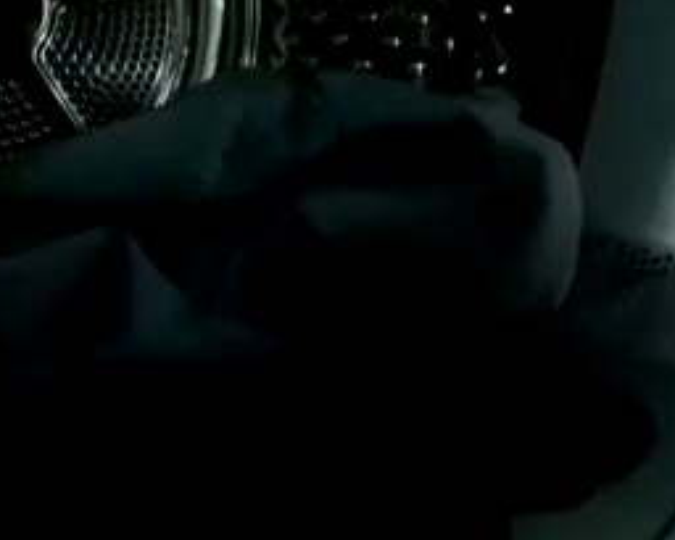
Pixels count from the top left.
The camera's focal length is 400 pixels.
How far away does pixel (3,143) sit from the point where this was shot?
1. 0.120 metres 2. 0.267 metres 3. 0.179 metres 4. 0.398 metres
2
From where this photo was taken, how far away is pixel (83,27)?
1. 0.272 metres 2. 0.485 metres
1
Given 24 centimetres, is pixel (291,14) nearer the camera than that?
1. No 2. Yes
1
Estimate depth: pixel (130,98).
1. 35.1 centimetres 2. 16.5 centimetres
1
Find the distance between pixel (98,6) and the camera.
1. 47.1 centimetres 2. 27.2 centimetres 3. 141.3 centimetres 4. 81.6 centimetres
2
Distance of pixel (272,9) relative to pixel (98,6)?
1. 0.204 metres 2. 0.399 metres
1
